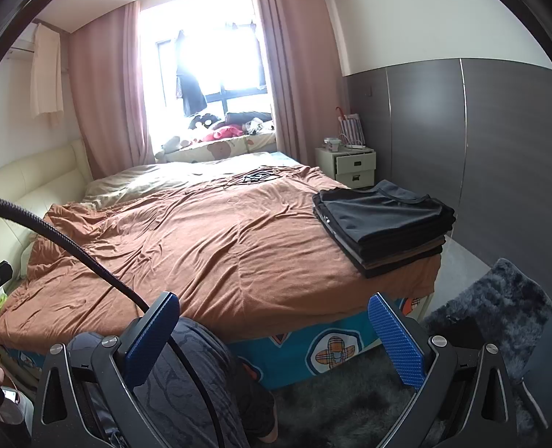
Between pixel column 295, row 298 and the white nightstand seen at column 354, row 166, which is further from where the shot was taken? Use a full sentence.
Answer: Checking the white nightstand seen at column 354, row 166 against pixel column 295, row 298, the farther from the camera turns out to be the white nightstand seen at column 354, row 166.
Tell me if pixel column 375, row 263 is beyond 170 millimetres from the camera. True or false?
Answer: True
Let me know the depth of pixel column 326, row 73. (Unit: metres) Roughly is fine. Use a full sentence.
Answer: Pixel column 326, row 73 is at a depth of 1.92 metres.
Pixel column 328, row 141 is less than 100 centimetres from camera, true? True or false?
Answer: False
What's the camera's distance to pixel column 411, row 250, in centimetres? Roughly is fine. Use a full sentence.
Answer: The distance from the camera to pixel column 411, row 250 is 41 centimetres.
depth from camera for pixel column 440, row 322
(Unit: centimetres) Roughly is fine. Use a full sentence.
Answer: In camera coordinates, pixel column 440, row 322 has a depth of 71 centimetres.
